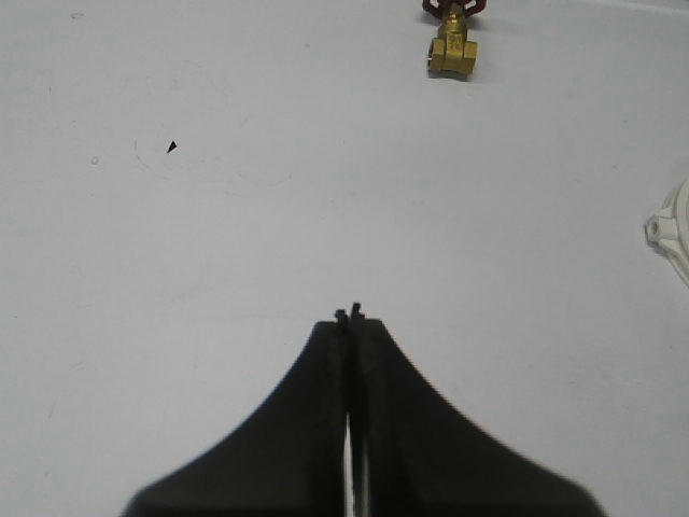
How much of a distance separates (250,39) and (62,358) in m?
0.271

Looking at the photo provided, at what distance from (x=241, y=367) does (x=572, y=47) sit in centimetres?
37.2

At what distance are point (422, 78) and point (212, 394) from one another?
0.281 m

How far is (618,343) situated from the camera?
1.079 feet

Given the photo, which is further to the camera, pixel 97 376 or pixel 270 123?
pixel 270 123

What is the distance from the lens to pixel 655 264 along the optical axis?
14.04 inches

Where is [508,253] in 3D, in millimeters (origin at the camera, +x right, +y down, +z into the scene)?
(109, 13, 353)

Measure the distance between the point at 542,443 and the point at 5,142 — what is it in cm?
39.0

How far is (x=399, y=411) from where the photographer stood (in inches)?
3.19

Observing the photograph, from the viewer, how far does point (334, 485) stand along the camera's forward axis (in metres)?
0.071

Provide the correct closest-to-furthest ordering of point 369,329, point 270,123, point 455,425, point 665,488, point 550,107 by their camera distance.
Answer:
point 455,425 → point 369,329 → point 665,488 → point 270,123 → point 550,107

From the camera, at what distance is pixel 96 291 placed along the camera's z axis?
0.319 metres

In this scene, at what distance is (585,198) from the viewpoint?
1.239 ft

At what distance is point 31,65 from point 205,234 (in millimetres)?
196

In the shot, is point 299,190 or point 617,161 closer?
point 299,190

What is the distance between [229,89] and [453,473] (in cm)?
37.6

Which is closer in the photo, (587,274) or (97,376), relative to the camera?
(97,376)

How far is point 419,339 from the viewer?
32.1cm

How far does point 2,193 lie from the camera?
34.4 cm

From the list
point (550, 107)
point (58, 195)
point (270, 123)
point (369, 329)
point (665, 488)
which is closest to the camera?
point (369, 329)

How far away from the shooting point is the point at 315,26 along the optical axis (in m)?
0.437

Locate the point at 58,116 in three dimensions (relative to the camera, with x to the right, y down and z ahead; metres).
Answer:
(-0.202, -0.083, 0.375)

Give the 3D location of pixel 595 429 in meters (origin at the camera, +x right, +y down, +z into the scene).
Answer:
(0.143, 0.111, 0.304)
